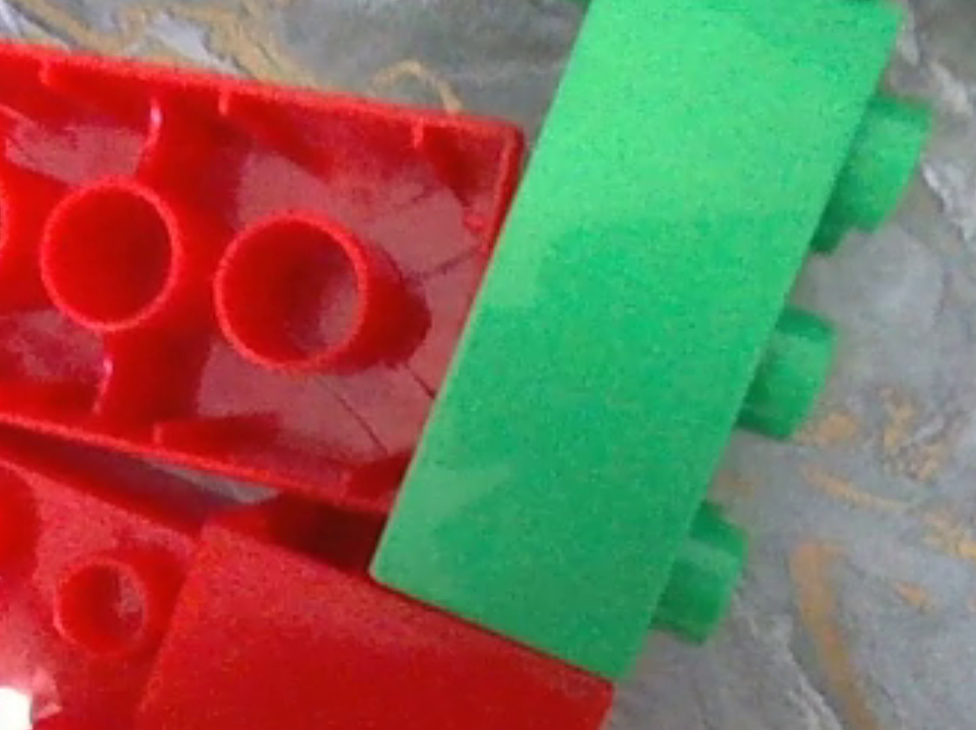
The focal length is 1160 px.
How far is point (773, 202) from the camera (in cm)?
7.5
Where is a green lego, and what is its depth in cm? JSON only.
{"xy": [720, 140], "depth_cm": 7.6}
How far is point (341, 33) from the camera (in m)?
0.113
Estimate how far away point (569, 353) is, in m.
0.079
